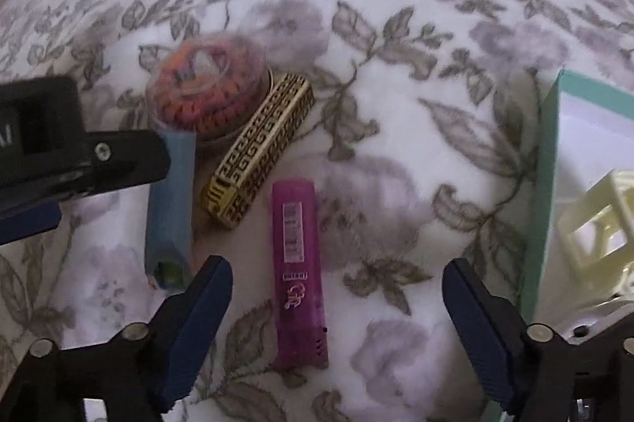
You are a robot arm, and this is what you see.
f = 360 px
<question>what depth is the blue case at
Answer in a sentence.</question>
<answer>The estimated depth of the blue case from the camera is 123 millimeters.</answer>
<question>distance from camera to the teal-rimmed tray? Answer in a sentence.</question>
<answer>The teal-rimmed tray appears at a camera distance of 135 millimeters.</answer>
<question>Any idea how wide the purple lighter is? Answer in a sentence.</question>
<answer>The physical width of the purple lighter comes out to 19 millimeters.</answer>
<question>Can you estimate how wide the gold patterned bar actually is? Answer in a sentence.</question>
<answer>The width of the gold patterned bar is 23 millimeters.</answer>
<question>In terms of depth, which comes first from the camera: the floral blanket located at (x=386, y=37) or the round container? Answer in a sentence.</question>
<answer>Of the two, the floral blanket and the round container, the one nearest the camera is the round container.</answer>
